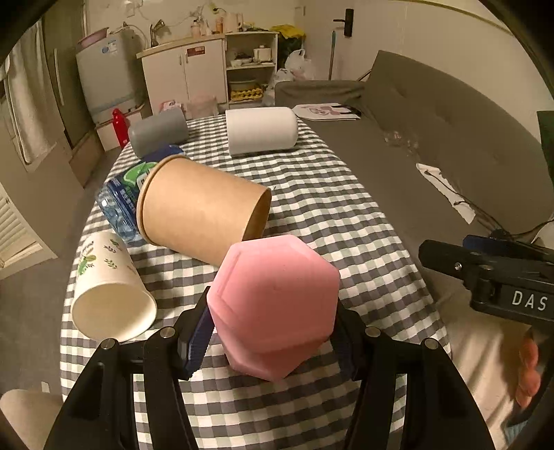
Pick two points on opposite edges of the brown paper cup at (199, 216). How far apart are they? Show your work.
Actual size ≈ 7.1 cm
Edges: (185, 256), (217, 169)
Apparent size = sqrt((217 - 185)^2 + (256 - 169)^2) = 93 px
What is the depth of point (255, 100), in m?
1.707
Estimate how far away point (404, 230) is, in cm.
49.0
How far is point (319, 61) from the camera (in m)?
1.345
